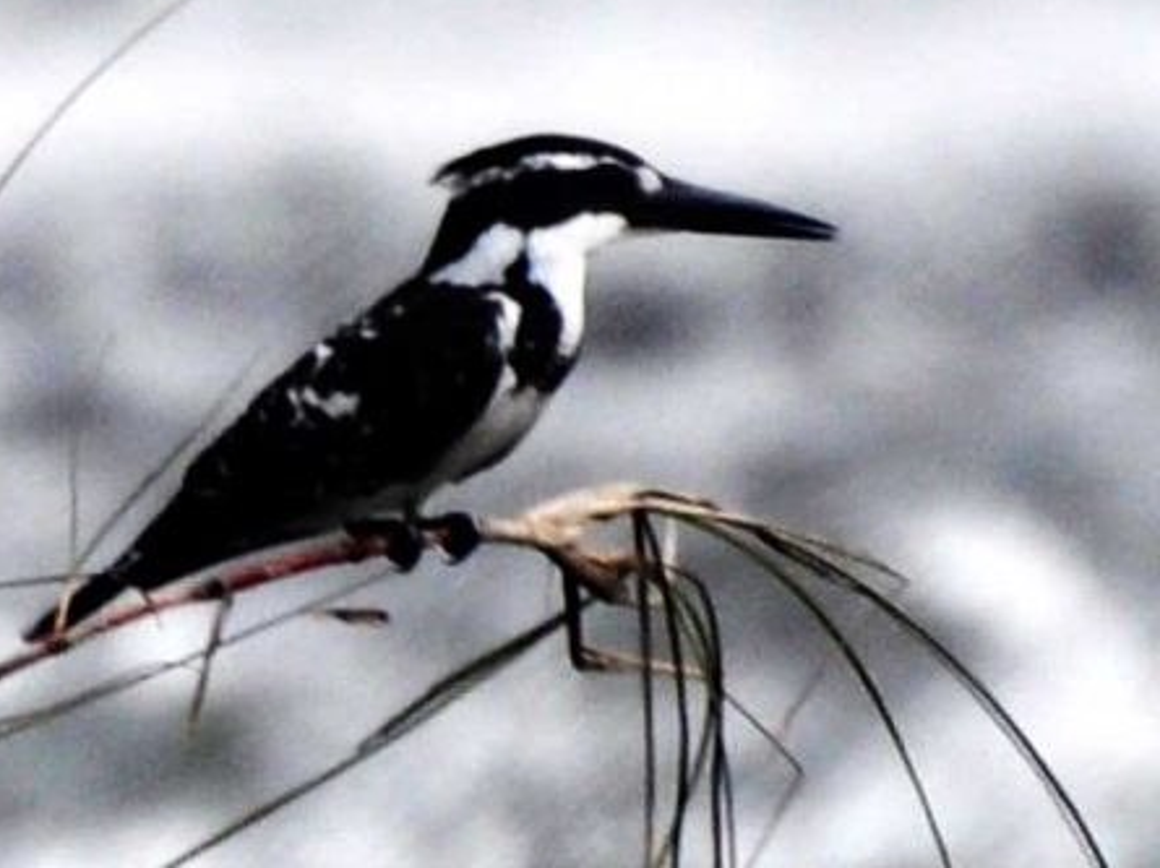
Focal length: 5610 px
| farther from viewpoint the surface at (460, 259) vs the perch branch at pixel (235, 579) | the surface at (460, 259) |
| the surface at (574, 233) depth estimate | 167 cm |
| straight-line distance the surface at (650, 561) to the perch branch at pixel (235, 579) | 10 cm |
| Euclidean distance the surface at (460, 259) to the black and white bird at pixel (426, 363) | 5 cm |
